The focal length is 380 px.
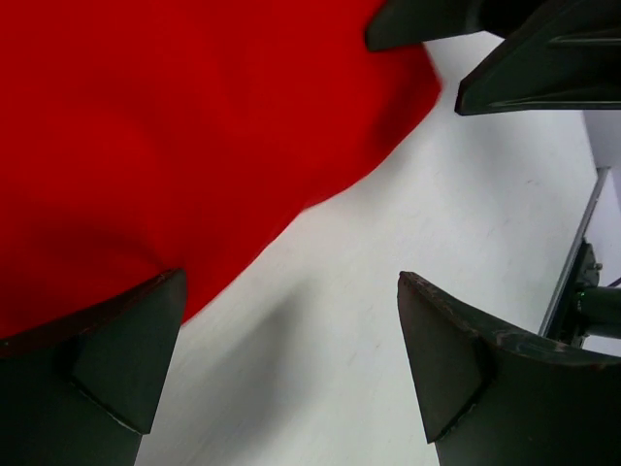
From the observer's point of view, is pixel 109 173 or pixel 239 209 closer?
pixel 109 173

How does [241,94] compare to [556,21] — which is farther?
[241,94]

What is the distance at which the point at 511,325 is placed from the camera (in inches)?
3.48

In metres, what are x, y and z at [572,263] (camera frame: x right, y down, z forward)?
(0.353, 0.035, 0.493)

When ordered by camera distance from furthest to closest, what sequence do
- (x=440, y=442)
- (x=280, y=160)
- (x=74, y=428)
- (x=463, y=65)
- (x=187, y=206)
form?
1. (x=463, y=65)
2. (x=280, y=160)
3. (x=187, y=206)
4. (x=440, y=442)
5. (x=74, y=428)

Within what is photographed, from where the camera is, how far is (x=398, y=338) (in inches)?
10.50

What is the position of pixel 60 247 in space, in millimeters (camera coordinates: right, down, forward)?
(-89, 4, 138)

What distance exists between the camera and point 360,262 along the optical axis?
244 millimetres

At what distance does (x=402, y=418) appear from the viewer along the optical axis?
0.874 feet

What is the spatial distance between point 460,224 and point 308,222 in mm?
169

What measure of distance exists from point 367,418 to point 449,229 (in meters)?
0.16

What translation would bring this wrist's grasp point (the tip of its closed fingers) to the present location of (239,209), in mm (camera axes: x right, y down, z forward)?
(-25, -30, 32)

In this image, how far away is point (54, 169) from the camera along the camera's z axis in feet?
0.45

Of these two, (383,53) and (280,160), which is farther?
(383,53)

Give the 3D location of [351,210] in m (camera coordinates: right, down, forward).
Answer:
(0.031, -0.017, 0.241)

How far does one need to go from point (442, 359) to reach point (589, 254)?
55.0 centimetres

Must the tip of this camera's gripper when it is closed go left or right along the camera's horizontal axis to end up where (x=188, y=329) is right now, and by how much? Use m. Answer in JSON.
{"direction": "left", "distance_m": 0.046}

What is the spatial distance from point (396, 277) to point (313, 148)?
0.11 m

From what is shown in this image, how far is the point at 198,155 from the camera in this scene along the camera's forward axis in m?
0.17

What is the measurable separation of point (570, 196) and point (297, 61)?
47.9 centimetres

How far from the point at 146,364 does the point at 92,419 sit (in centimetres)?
2.8

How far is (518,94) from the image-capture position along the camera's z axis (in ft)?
0.48

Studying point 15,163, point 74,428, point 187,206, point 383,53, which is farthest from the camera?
point 383,53

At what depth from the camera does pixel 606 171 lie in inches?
24.48

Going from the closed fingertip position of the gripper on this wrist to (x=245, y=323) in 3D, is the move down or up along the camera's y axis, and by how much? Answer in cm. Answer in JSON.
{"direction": "down", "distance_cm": 2.7}

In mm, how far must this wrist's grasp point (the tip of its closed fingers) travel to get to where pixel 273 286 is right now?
54

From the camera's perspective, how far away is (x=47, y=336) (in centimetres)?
8.3
